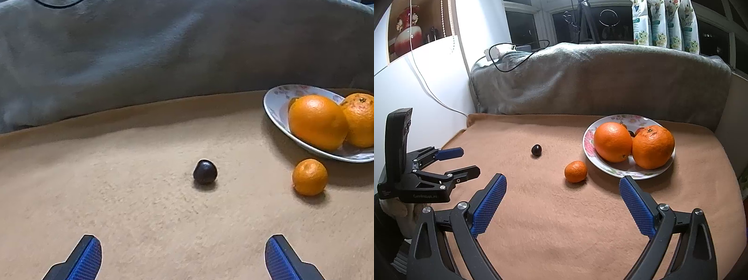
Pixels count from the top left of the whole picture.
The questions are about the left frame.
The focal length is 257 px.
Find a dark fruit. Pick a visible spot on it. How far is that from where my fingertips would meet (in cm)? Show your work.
Where the fingertips would meet: at (183, 236), depth: about 13.1 cm
Dark fruit: at (205, 171), depth: about 24.2 cm
Forward = object depth - fingertip depth = 24.2 - 13.1 = 11.1 cm
Right of the fingertips: about 2.0 cm
Down from the fingertips: about -3.3 cm
Total distance = sqrt(forward^2 + right^2 + down^2) = sqrt(11.1^2 + 2.0^2 + (-3.3)^2) = 11.8 cm
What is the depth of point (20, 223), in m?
0.208
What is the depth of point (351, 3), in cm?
29.3
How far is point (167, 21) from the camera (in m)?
0.262
